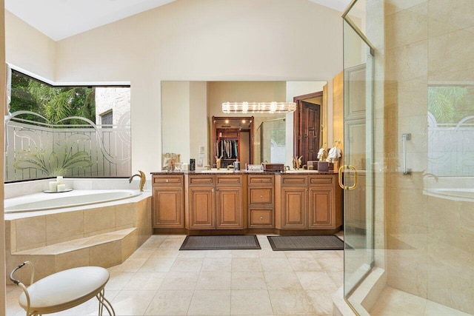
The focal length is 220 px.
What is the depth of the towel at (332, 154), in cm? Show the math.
Edge pixels: (334, 146), (334, 162)
Actual size: about 25.7 cm
Size in the image = 162 - 146 = 16 px
Distance = focal length * actual size / size in the image = 220 * 25.7 / 16 = 353.4 cm
